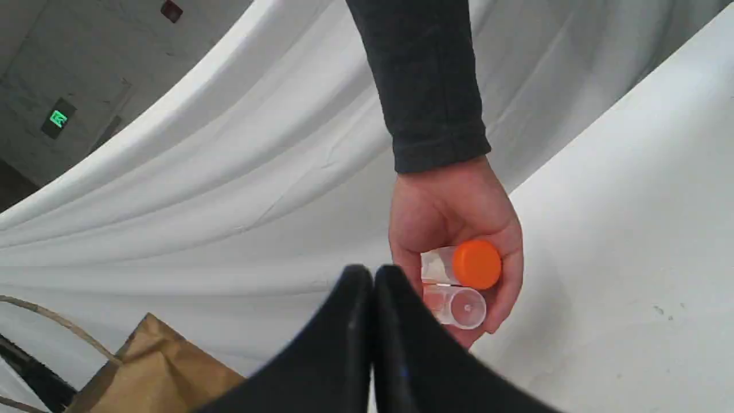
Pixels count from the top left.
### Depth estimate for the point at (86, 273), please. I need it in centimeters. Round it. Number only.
123

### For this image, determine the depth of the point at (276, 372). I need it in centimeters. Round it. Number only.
7

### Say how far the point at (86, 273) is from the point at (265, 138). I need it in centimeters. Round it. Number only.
55

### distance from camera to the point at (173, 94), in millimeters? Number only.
1088

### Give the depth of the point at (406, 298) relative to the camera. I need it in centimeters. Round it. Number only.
10

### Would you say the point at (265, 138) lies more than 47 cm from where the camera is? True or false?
true

